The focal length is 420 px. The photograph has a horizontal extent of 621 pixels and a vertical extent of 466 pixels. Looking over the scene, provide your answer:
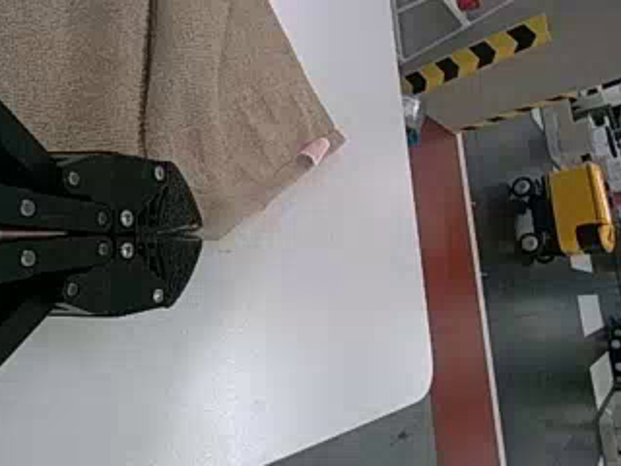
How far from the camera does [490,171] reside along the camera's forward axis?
3504 millimetres

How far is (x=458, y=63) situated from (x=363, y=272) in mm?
2100

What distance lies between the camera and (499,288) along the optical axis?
317.4cm

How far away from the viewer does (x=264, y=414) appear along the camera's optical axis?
27.8 centimetres

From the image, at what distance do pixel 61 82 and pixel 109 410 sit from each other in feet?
0.54

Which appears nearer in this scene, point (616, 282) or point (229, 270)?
point (229, 270)

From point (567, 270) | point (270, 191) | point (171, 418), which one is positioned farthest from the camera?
point (567, 270)

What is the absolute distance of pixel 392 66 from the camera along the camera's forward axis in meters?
0.51

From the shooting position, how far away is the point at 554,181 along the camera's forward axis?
11.655 ft

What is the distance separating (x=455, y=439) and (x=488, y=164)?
90.16 inches

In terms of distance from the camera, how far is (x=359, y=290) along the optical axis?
0.38 metres

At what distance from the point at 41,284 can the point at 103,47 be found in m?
0.15

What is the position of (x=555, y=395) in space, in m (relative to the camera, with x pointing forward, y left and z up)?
(3.803, -2.325, -1.535)

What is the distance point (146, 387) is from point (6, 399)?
0.06 metres

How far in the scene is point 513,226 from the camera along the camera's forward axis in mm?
3757

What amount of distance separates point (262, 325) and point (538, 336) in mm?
4150

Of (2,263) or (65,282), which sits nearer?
(2,263)

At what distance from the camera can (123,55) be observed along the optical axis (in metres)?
0.24

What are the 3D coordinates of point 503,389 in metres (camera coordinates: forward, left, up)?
(2.852, -1.356, -1.096)

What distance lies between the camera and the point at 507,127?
13.798 ft

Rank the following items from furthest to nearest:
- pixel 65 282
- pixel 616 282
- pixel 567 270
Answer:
pixel 616 282, pixel 567 270, pixel 65 282

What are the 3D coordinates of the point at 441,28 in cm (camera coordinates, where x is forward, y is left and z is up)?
(215.6, -69.1, 108.0)
